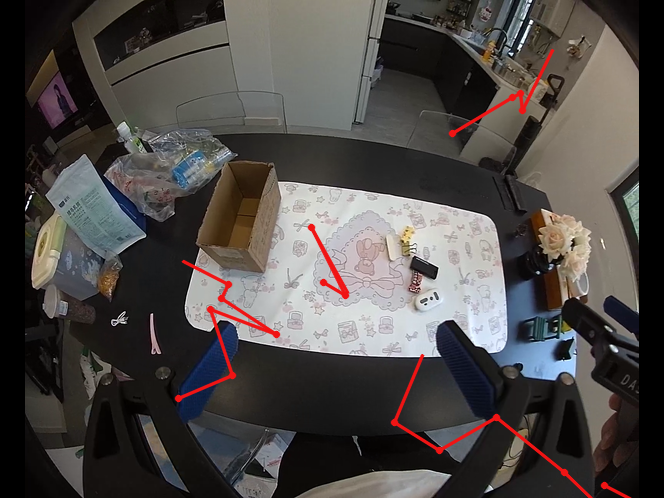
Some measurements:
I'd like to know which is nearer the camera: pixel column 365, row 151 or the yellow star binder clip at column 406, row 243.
The closer one is the yellow star binder clip at column 406, row 243.
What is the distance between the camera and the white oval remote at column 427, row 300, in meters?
Maybe 0.483 meters.
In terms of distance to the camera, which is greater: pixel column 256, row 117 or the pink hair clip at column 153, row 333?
That's pixel column 256, row 117.
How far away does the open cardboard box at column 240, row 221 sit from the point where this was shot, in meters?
Around 0.532 meters.
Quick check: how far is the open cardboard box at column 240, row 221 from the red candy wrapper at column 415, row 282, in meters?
That's roughly 0.433 meters.
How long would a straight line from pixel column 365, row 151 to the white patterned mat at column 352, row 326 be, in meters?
Around 0.496 meters.
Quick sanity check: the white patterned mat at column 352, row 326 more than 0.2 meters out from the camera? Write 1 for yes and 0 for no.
1
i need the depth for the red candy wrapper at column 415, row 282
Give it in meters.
It's roughly 0.500 meters from the lens.
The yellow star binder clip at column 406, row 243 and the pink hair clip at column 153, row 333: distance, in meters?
It's about 0.647 meters.
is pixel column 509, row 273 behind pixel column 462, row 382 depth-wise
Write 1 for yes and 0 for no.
1
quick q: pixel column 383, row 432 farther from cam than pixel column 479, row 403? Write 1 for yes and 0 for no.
1
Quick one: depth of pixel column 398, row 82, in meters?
2.185 meters from the camera.
